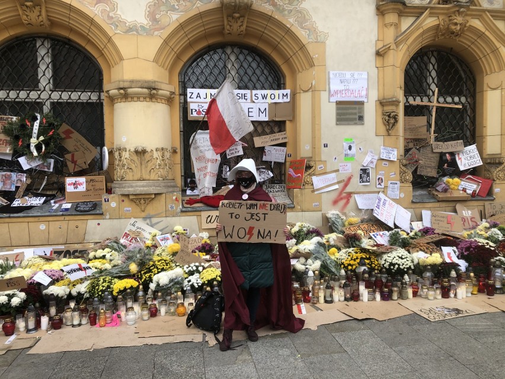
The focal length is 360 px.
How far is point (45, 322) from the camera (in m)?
4.102
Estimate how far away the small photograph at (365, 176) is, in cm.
785.2
